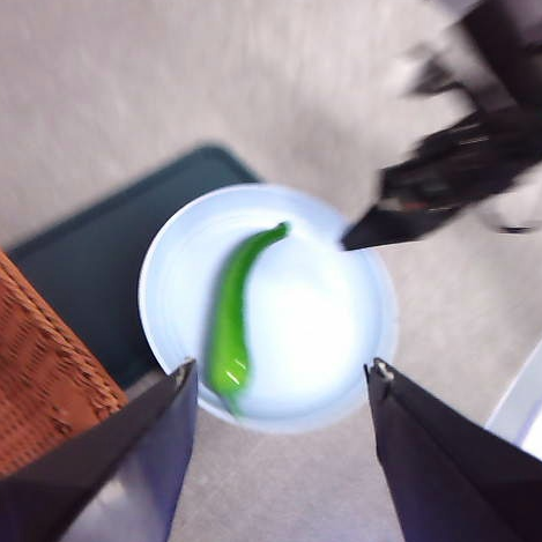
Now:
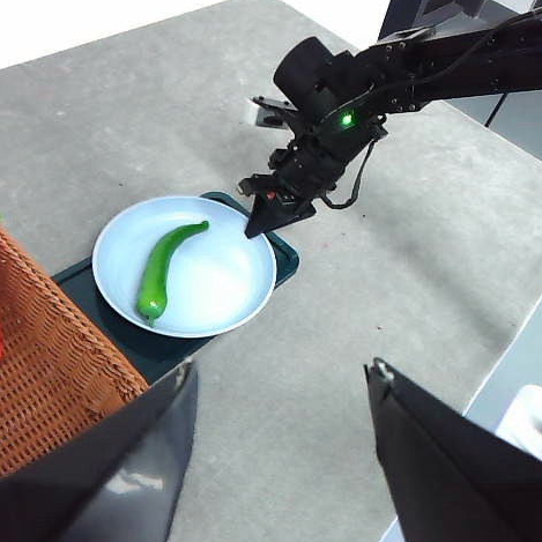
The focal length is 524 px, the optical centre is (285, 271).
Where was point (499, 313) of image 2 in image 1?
[531, 305]
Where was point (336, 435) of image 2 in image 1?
[346, 449]
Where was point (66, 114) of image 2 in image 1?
[34, 39]
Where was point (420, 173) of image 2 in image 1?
hidden
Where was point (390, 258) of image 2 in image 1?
hidden
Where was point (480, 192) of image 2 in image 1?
hidden
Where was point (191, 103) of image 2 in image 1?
[186, 32]
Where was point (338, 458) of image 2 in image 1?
[347, 477]
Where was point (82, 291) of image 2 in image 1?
[50, 267]
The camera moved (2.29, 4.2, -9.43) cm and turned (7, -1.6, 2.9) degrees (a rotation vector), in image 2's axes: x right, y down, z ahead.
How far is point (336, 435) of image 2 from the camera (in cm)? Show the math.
Same point in image 1: (346, 449)
Lens distortion: small
Without the rotation = (346, 449) rotated by (-7, 1.6, -2.9) degrees = (376, 521)
Parallax in y = 521 - 435 = 86 px
Pixels from centre = 521 - 271 = 250 px
Depth = (focal length × move down - pixels from centre × move ahead) / parallax = (524 × 4.2 - 250 × (-9.43)) / 86 = (2200.8 - (-2357.5)) / 86 = 4558.3 / 86 = 53.0 cm
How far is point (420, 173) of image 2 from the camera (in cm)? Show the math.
Same point in image 1: hidden, so can't triangulate
Depth ≈ 82.4 cm
